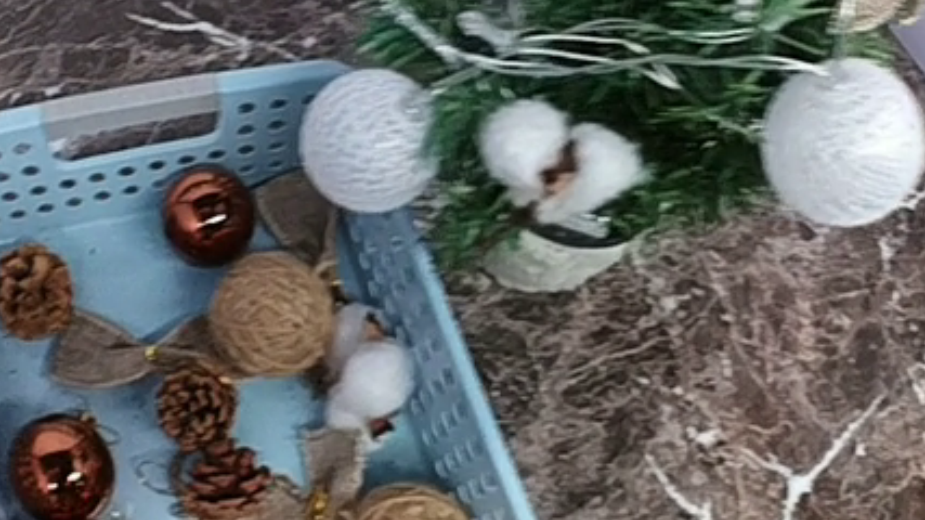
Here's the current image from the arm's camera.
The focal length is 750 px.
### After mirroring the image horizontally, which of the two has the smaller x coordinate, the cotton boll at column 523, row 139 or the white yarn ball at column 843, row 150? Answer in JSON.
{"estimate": "the white yarn ball"}

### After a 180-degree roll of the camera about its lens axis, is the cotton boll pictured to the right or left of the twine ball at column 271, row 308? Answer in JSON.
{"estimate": "left"}

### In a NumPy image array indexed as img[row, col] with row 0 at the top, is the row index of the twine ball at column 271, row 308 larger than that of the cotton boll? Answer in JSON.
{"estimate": "yes"}

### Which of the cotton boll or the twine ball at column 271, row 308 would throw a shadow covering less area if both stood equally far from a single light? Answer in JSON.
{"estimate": "the cotton boll"}

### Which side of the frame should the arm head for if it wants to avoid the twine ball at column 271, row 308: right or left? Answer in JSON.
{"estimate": "right"}

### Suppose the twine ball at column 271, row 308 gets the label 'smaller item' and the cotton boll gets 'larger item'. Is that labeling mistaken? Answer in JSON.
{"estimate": "yes"}

